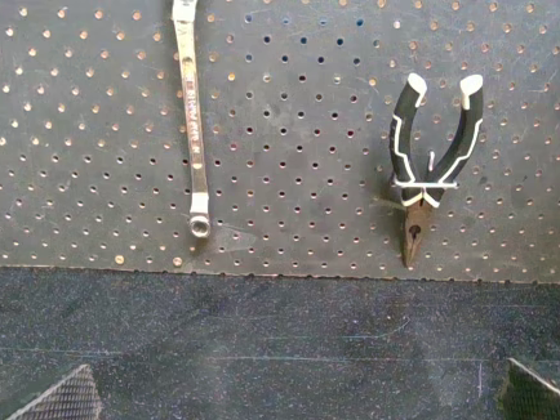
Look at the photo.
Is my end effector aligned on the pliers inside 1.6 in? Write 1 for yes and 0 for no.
0

